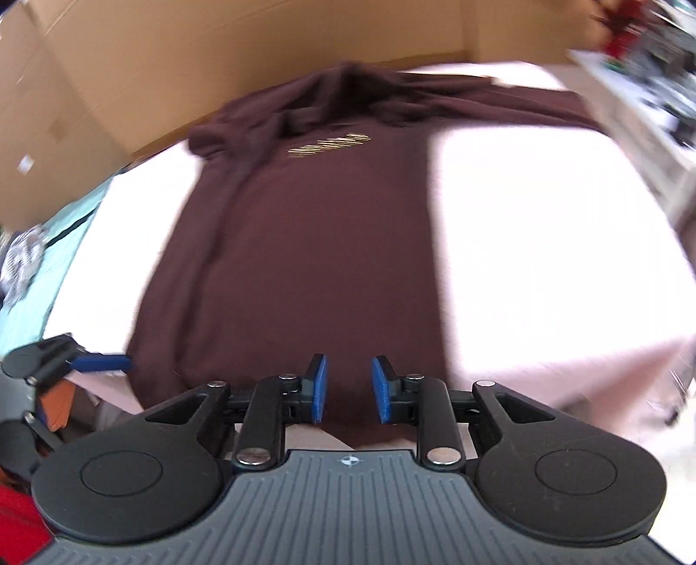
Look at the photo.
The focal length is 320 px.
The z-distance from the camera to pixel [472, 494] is 0.046 meters.
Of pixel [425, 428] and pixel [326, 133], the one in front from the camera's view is pixel [425, 428].
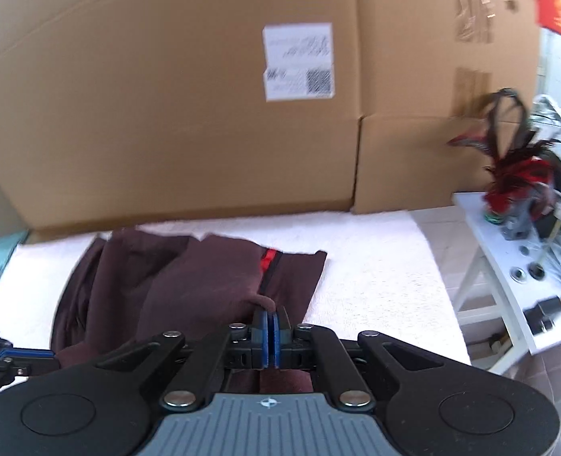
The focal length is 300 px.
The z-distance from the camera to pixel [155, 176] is 0.376 meters.
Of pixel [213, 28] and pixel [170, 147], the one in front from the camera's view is pixel [213, 28].
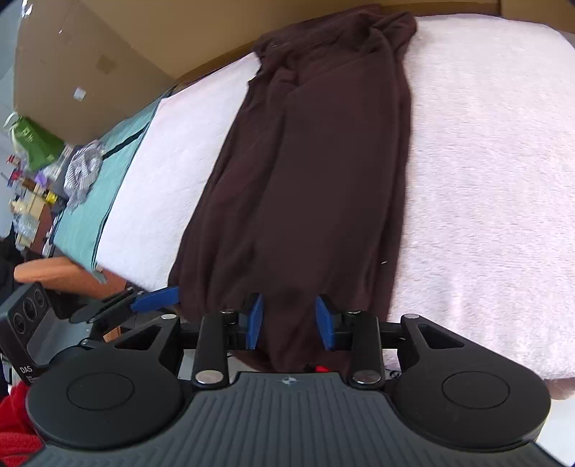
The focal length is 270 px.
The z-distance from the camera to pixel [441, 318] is 0.130 meters.
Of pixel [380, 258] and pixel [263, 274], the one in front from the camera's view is pixel [380, 258].
